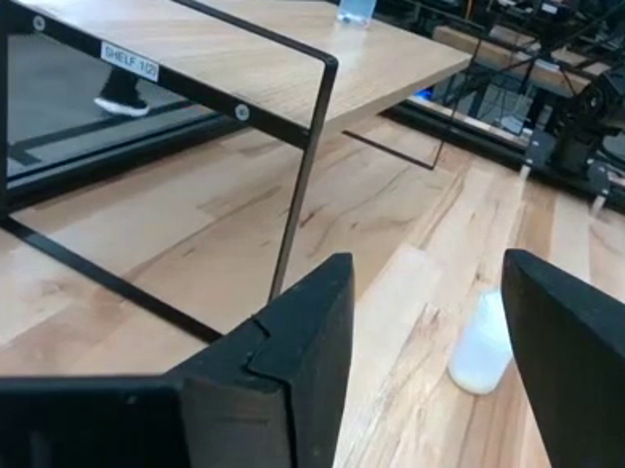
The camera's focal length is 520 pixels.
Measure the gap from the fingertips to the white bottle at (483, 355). About 0.231 metres.
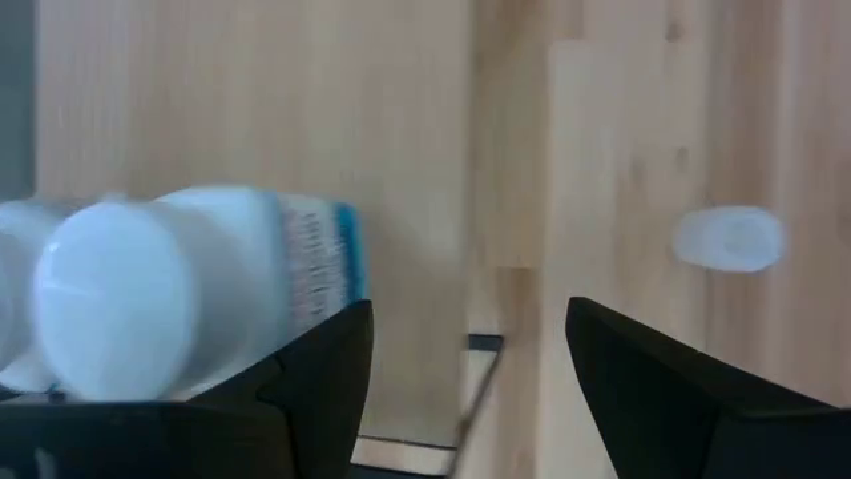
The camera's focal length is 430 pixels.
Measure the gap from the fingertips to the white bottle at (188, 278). About 0.064 metres.
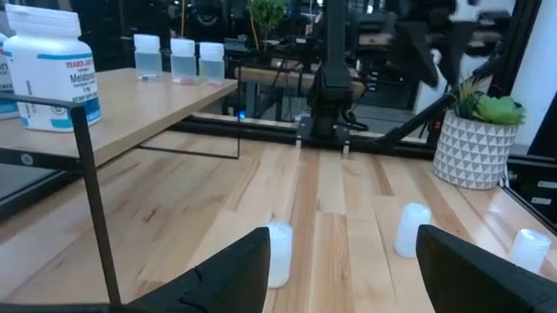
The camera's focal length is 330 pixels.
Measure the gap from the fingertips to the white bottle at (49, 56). About 0.251 metres.
